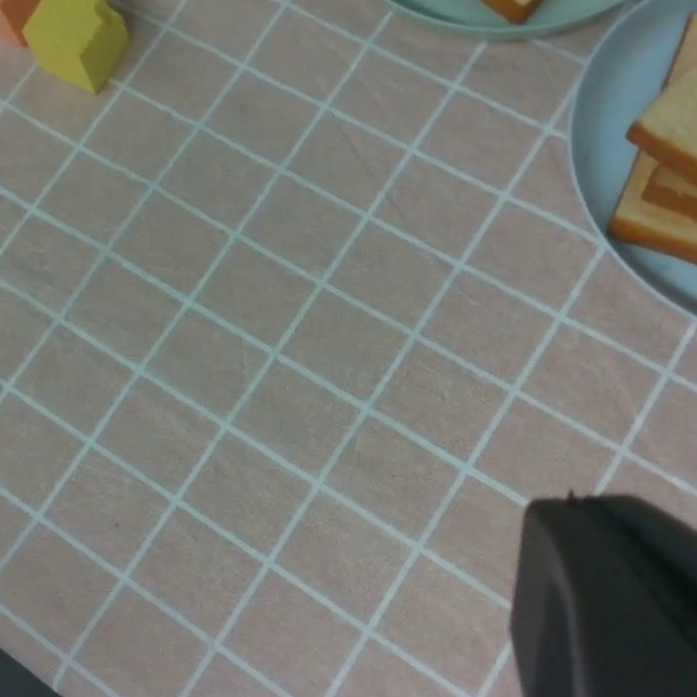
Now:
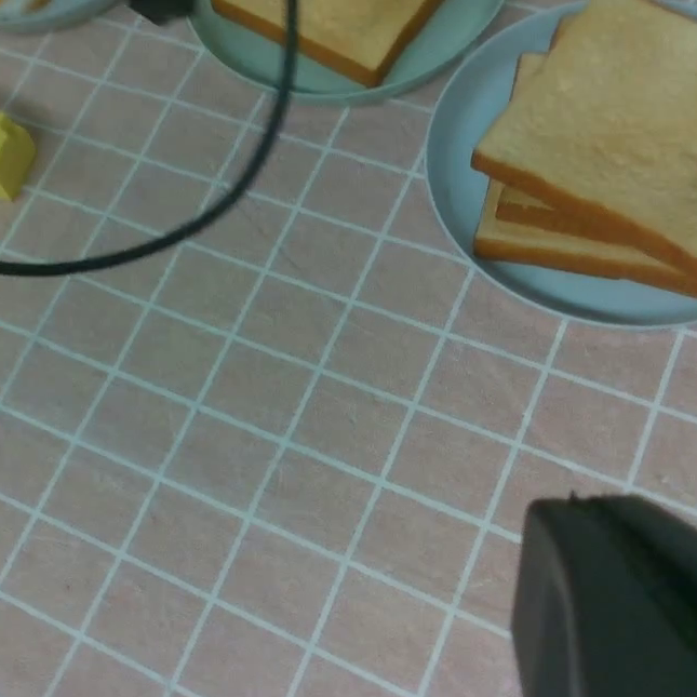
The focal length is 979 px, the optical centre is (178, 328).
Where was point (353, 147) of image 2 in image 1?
[485, 88]
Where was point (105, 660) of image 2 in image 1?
[147, 610]
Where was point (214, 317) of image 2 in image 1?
[305, 259]
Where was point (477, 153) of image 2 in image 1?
[637, 125]
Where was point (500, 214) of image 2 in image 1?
[647, 195]
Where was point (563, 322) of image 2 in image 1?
[693, 325]
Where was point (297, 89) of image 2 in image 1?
[431, 12]
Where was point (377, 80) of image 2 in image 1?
[523, 16]
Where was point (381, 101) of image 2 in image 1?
[525, 40]
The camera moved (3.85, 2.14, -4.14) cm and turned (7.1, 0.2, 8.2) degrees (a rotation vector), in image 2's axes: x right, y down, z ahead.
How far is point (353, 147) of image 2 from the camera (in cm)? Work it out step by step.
In image 1: (485, 88)
Lens distortion: small
Corrected for the turn = (485, 88) rotated by (-7.1, -0.2, -8.2) degrees = (446, 174)
Parallax in x = 446 - 353 = 93 px
Pixels from centre = 446 - 178 = 268 px
Depth = (focal length · move right - pixels from centre · move ahead) / parallax = (979 · 3.85 - 268 · (-4.14)) / 93 = (3769.15 - (-1109.52)) / 93 = 4878.67 / 93 = 52.5 cm
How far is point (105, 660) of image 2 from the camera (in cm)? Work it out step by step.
In image 1: (147, 610)
Lens distortion: small
Corrected for the turn = (147, 610) rotated by (-7.1, -0.2, -8.2) degrees = (193, 748)
Parallax in x = 193 - 105 = 88 px
Pixels from centre = 193 - 178 = 15 px
Depth = (focal length · move right - pixels from centre · move ahead) / parallax = (979 · 3.85 - 15 · (-4.14)) / 88 = (3769.15 - (-62.1)) / 88 = 3831.25 / 88 = 43.5 cm
